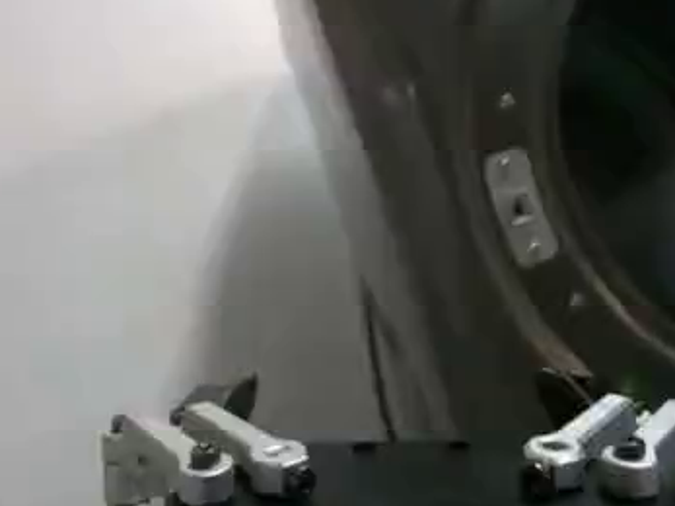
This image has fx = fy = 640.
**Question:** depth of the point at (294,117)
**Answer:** 1.42 m

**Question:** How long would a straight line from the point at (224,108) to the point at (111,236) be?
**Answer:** 0.36 m

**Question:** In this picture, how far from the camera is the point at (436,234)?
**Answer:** 0.53 m

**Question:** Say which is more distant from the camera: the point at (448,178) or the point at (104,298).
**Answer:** the point at (104,298)

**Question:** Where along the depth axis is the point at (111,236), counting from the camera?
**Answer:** 1.34 m

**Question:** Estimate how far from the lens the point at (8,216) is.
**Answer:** 1.34 m

